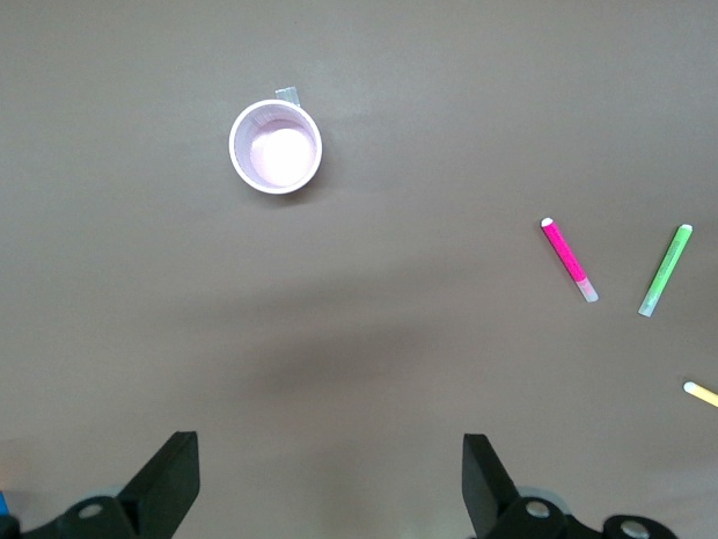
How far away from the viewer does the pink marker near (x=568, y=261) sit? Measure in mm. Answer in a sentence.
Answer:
The distance from the camera to the pink marker near (x=568, y=261) is 563 mm.
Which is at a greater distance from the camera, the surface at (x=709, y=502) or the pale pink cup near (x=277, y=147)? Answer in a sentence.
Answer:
In terms of distance to the camera, between the surface at (x=709, y=502) and the pale pink cup near (x=277, y=147) the larger belongs to the surface at (x=709, y=502).
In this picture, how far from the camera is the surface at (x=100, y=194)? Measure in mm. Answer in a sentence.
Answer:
From the look of it, the surface at (x=100, y=194) is 533 mm from the camera.
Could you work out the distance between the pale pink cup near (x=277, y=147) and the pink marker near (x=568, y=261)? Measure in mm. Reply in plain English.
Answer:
Straight-line distance, the pale pink cup near (x=277, y=147) to the pink marker near (x=568, y=261): 384 mm.
